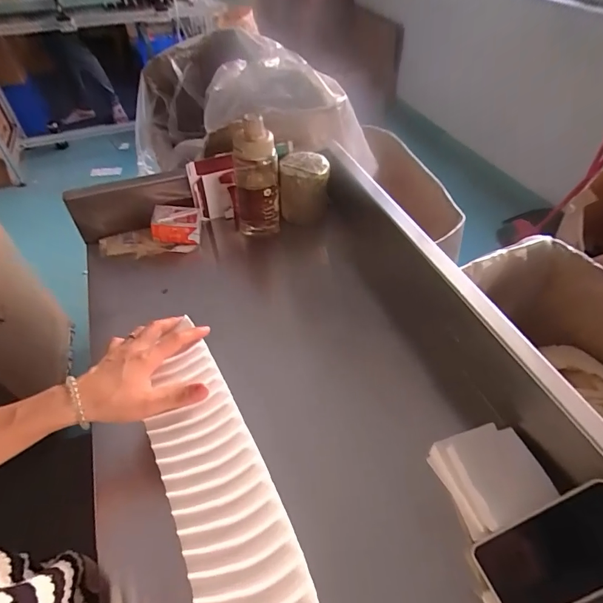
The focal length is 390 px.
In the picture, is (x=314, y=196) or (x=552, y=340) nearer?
(x=314, y=196)

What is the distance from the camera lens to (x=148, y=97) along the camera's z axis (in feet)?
4.263

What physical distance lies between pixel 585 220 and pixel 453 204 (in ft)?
1.843

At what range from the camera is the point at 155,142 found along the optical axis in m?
1.339

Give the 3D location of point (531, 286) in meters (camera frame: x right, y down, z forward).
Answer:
(0.534, -0.034, 0.912)

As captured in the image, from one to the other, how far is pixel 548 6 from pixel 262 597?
4.983 feet

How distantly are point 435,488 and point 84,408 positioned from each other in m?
0.453

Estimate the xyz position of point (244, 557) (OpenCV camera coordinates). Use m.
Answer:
(-0.049, 0.220, 0.339)

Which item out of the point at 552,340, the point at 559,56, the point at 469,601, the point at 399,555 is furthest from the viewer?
the point at 559,56

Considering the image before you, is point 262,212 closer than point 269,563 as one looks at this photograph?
No

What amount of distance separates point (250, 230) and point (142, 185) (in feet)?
0.753

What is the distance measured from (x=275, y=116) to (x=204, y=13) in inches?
77.40

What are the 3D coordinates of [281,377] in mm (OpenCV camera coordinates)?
(-36, 139, 719)

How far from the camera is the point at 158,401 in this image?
0.415 meters

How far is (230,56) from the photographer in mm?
1034

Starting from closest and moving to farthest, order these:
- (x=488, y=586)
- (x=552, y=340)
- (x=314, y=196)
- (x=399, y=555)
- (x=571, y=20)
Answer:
(x=488, y=586) → (x=399, y=555) → (x=314, y=196) → (x=552, y=340) → (x=571, y=20)

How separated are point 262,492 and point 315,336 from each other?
0.358 meters

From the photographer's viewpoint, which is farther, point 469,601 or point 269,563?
point 469,601

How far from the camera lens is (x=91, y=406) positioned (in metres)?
0.380

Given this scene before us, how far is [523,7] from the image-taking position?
1.098 metres

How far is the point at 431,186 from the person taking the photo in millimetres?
1293

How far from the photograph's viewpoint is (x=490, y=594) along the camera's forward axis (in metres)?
0.394

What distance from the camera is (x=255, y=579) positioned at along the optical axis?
328mm
